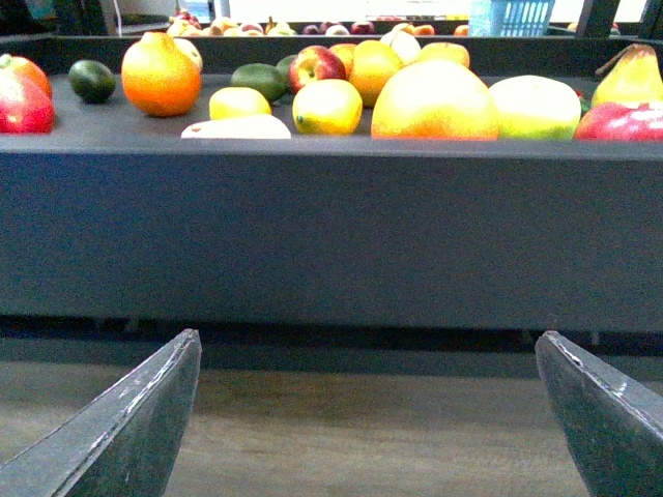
[request] Would pulling the rounder lemon near (x=327, y=106) toward the green apple near (x=537, y=106) mean dragging it to the left in the image?
[reply] no
[request] Cutting a strip off one side of this photo to lose the green apple near (x=537, y=106) but keep the rounder lemon near (x=327, y=106), which side should I cut, left or right?
[reply] right
